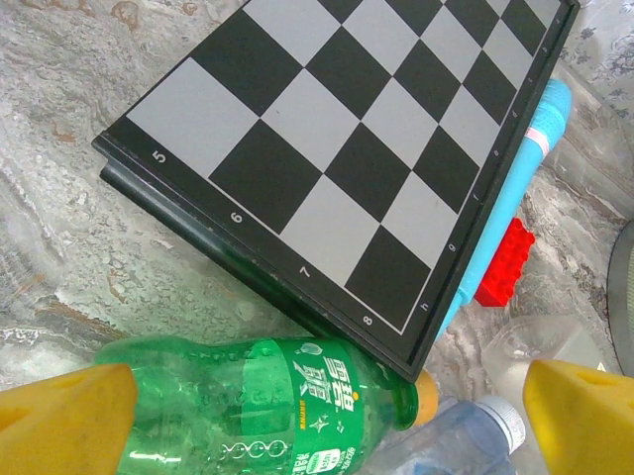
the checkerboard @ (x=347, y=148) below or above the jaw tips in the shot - Above.
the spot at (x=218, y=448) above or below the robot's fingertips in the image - Below.
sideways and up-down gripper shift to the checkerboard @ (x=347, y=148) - Right by 0.4 inches, up by 1.1 inches.
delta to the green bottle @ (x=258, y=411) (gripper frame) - Left by 1.0 inches, down by 1.8 inches, forward by 1.2 inches.
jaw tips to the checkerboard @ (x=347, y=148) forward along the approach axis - 5.2 inches.
